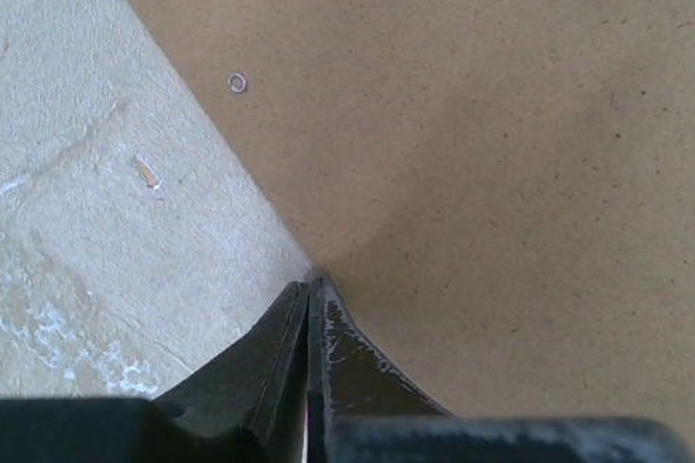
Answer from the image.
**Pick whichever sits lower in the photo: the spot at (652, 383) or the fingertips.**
In the photo, the spot at (652, 383) appears lower than the fingertips.

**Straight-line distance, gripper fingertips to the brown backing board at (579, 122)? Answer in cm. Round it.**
About 7 cm straight-line.

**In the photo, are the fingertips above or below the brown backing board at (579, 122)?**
The fingertips appear below the brown backing board at (579, 122) in the photo.

